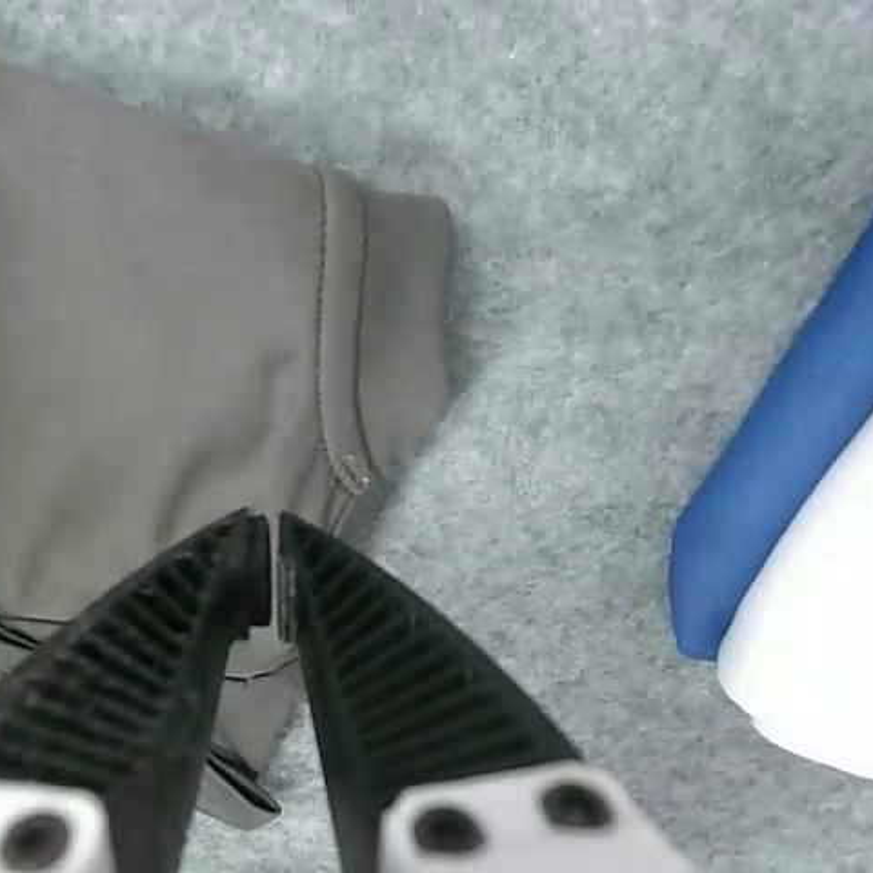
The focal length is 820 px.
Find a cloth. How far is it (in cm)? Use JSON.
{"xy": [846, 355], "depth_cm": 16.0}
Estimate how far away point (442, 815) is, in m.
0.076
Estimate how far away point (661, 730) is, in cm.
22.9
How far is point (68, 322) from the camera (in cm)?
18.1
